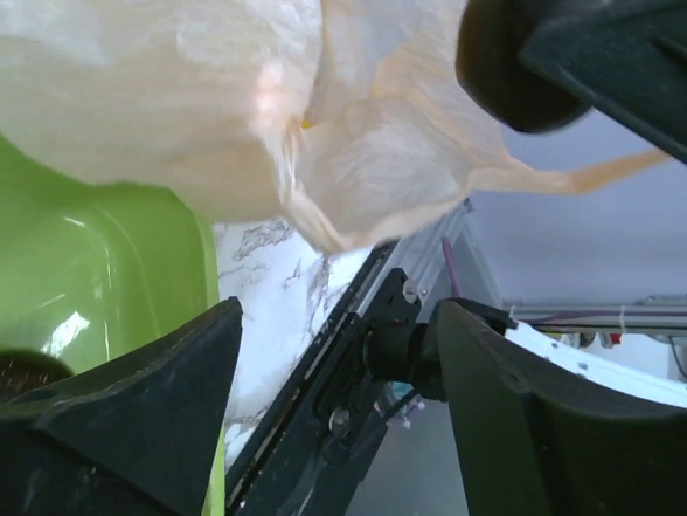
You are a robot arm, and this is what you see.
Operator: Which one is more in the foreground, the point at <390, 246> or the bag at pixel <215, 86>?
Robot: It looks like the bag at pixel <215, 86> is nearer.
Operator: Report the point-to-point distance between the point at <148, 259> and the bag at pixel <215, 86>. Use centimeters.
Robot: Best guess: 19.1cm.
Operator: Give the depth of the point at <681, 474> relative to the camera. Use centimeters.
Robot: The camera is 4.3cm from the point at <681, 474>.
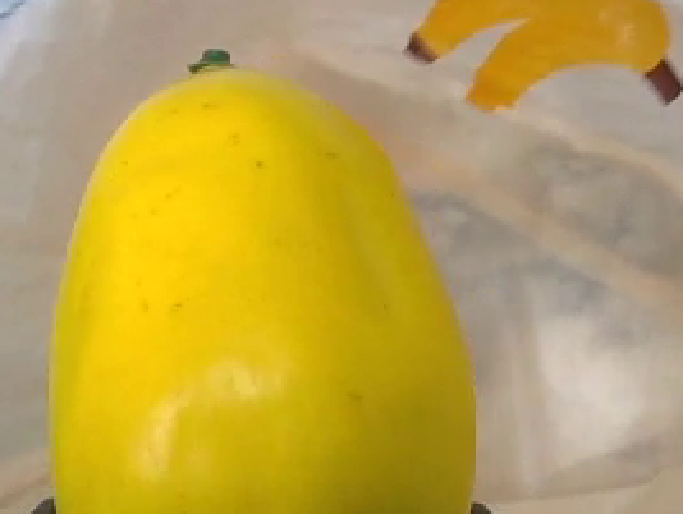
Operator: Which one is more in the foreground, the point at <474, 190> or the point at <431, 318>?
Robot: It looks like the point at <431, 318> is nearer.
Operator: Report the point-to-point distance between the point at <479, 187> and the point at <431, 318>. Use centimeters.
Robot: Best guess: 21.2cm.
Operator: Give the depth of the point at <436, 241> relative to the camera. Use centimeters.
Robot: The camera is 32.9cm from the point at <436, 241>.
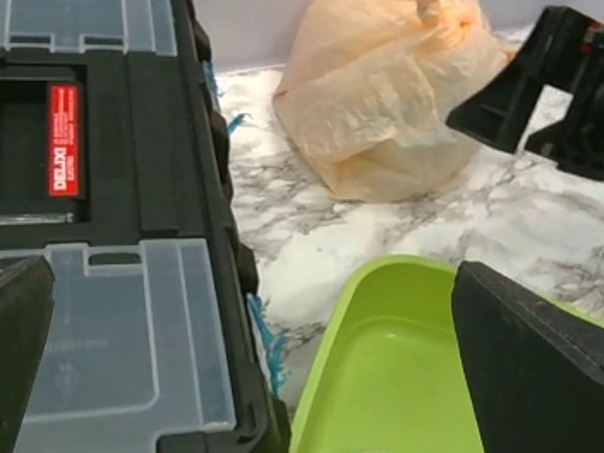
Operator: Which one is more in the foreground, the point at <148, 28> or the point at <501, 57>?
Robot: It looks like the point at <148, 28> is nearer.
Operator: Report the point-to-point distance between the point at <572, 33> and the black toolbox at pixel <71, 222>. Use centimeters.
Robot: Best guess: 33.3cm.
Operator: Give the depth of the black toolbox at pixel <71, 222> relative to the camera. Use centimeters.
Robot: The camera is 34.2cm from the black toolbox at pixel <71, 222>.
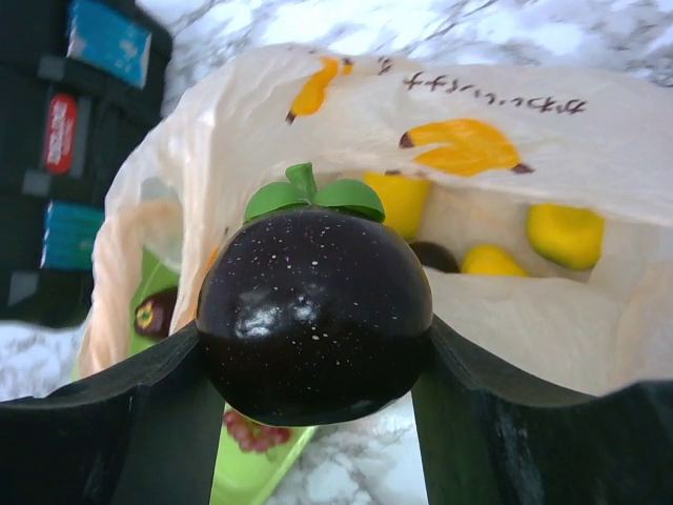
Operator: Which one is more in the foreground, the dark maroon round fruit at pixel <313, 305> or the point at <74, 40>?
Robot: It looks like the dark maroon round fruit at pixel <313, 305> is nearer.
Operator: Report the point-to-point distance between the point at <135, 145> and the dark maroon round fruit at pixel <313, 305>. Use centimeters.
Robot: Best guess: 50.7cm.
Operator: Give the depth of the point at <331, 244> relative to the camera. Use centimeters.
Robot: The camera is 10.1cm from the point at <331, 244>.
